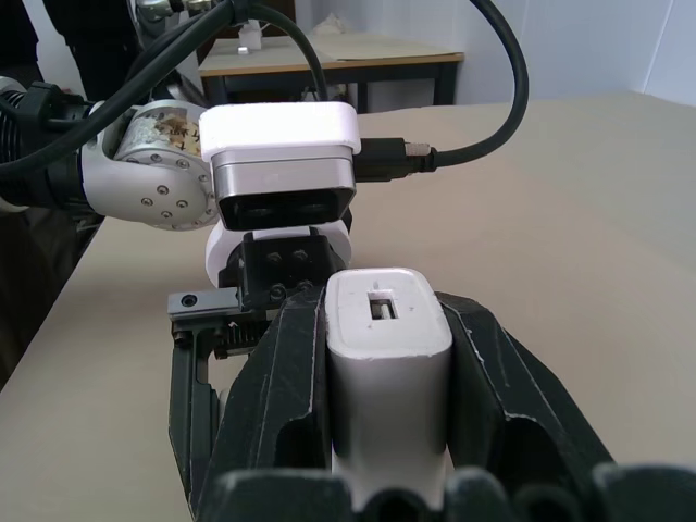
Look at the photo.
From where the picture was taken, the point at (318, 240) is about 6.7 in away.
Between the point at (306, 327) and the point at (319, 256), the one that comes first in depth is the point at (306, 327).
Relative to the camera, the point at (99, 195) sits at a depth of 8.5 in.
